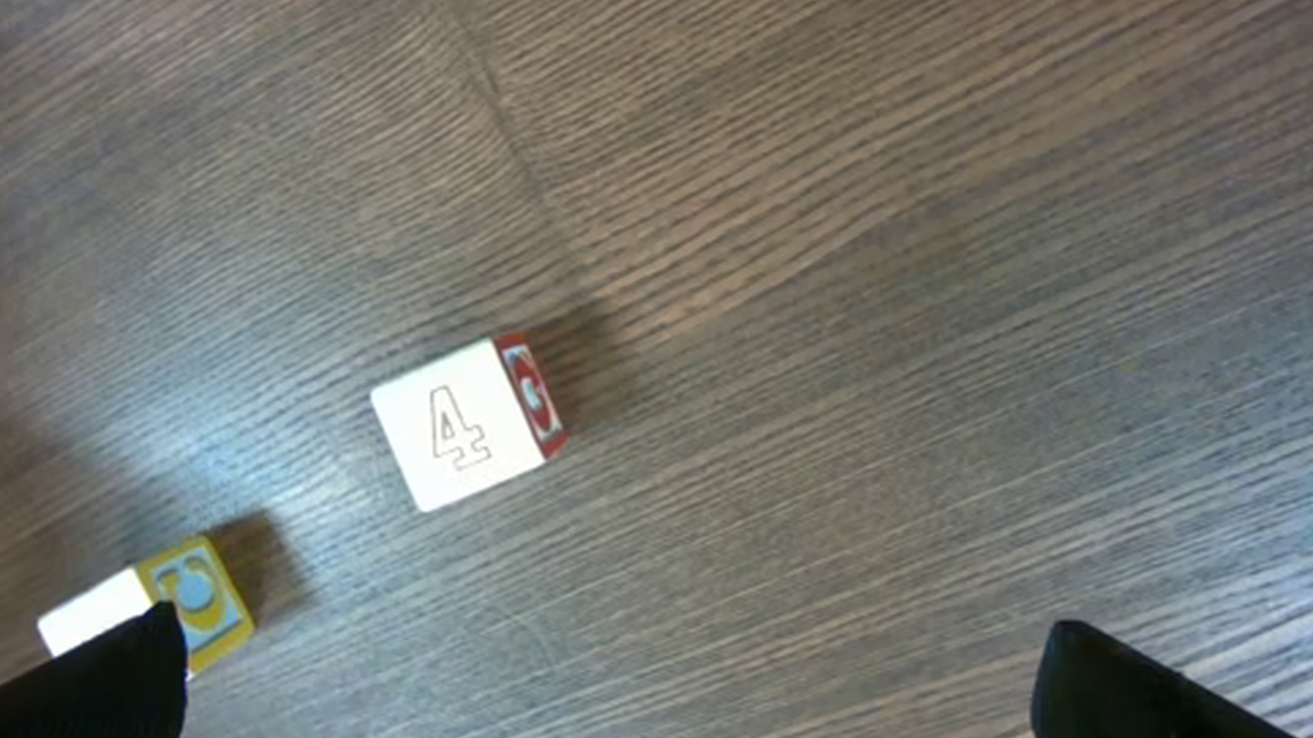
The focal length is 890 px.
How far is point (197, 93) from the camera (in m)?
0.225
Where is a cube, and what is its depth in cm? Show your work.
Position in the image: (469, 420)
Endpoints: (395, 452), (545, 387)
Span in the image = sqrt((545 - 395)^2 + (452 - 387)^2) = 163 px
True span ≈ 3.6 cm
Depth = focal length * true span / span in the image = 890 * 3.6 / 163 = 19.7 cm
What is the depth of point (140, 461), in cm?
23.3
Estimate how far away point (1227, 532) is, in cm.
19.6
